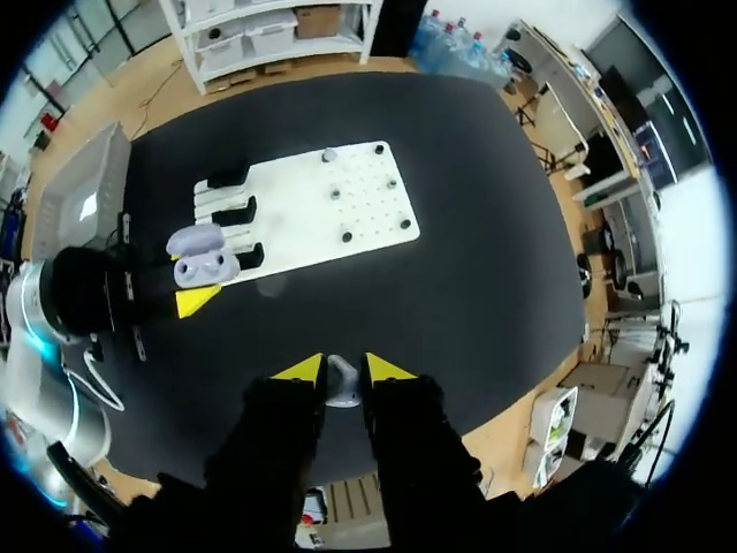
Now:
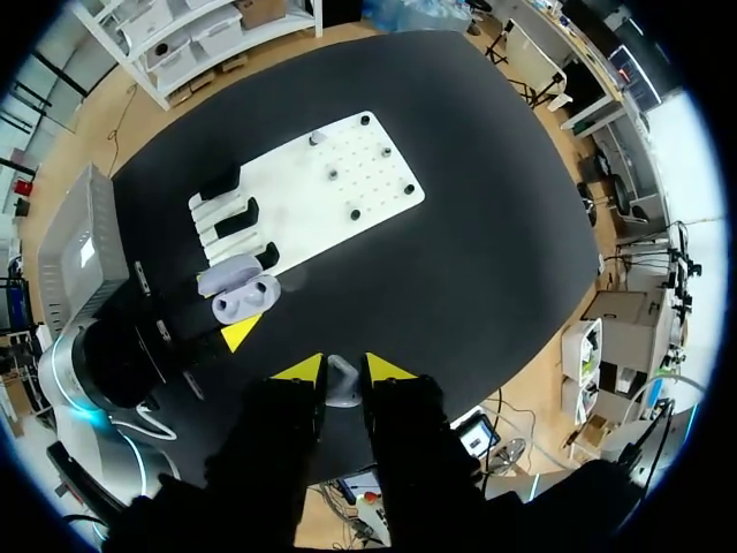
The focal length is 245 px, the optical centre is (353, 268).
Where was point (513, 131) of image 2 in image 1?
[521, 189]
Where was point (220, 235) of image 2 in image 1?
[214, 224]
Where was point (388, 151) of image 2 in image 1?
[394, 184]
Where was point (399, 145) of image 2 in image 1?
[406, 180]
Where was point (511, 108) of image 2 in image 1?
[525, 166]
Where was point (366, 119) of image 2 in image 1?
[381, 148]
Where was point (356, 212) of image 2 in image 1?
[348, 235]
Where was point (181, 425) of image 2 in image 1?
[130, 396]
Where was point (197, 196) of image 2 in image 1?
[204, 182]
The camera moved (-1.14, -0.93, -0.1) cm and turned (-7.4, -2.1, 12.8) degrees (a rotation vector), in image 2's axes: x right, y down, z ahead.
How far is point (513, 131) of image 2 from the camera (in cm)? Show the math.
Match in image 1: (521, 189)
Lens distortion: too large to triangulate
Depth: about 32.8 cm
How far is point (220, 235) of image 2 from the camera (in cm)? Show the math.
Match in image 1: (214, 224)
Lens distortion: too large to triangulate
Depth: about 26.2 cm
